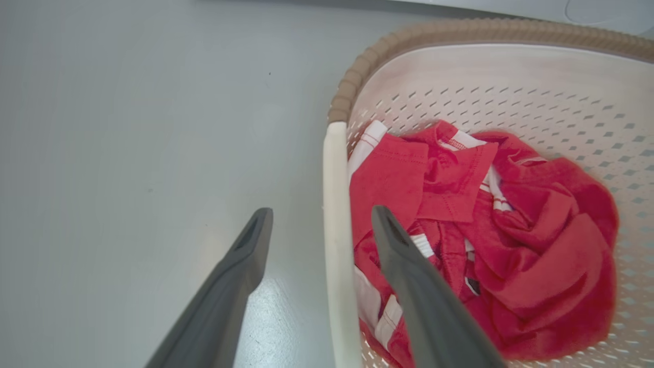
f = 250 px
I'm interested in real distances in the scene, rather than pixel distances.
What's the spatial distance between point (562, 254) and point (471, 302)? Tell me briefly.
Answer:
Point (562, 254) and point (471, 302) are 7.4 centimetres apart.
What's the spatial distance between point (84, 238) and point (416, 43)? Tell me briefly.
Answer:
Point (84, 238) and point (416, 43) are 28.7 centimetres apart.
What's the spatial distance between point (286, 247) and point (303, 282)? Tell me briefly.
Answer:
Point (286, 247) and point (303, 282) are 3.4 centimetres apart.
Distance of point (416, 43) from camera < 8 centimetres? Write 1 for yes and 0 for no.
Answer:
0
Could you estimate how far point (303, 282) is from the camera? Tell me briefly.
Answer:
Point (303, 282) sits 21.8 centimetres from the camera.
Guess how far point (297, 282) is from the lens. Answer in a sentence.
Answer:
From the viewpoint of this photo, point (297, 282) is 21.7 centimetres away.
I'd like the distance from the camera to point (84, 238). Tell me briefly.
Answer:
The distance from the camera to point (84, 238) is 19.4 centimetres.
